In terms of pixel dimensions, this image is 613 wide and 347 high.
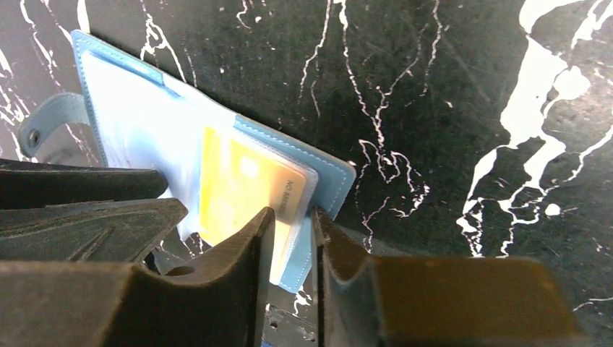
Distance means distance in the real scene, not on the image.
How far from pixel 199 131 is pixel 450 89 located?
114mm

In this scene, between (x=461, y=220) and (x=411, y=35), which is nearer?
(x=411, y=35)

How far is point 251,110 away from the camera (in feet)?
0.455

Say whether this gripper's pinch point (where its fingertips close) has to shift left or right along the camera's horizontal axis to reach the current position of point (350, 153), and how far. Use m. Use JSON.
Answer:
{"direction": "right", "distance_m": 0.026}

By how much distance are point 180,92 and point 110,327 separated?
0.138 m

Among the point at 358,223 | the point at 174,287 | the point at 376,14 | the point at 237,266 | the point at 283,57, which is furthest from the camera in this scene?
the point at 358,223

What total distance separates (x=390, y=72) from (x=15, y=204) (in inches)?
6.87

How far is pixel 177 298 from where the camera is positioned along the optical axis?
43 mm

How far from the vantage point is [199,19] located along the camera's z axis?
0.126 metres

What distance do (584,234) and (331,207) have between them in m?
0.093

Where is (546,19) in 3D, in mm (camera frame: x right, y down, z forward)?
(62, -41, 81)

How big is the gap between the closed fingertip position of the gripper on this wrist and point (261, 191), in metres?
0.020

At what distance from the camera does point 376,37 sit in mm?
101

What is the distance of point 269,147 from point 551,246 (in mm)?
117

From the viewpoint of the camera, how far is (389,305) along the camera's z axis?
1.20 inches

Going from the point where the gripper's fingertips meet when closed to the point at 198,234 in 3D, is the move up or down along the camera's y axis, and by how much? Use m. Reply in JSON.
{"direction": "down", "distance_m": 0.022}

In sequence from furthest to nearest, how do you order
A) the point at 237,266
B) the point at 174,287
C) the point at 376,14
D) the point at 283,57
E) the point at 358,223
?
the point at 358,223 > the point at 283,57 > the point at 376,14 > the point at 237,266 > the point at 174,287

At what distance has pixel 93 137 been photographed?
0.208 metres

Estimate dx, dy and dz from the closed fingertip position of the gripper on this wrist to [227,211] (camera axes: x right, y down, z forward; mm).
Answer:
(-37, 2, 28)

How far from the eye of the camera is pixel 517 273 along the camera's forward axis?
0.033m

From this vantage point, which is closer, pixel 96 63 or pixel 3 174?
pixel 3 174

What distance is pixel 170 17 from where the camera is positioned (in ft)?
0.428

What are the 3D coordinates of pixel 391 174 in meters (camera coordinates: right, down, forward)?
(0.034, -0.001, 0.126)

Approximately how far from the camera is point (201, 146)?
0.160m

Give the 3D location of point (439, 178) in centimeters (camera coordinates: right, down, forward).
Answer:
(5.0, 0.1, 11.8)

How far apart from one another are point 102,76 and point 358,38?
0.455 ft
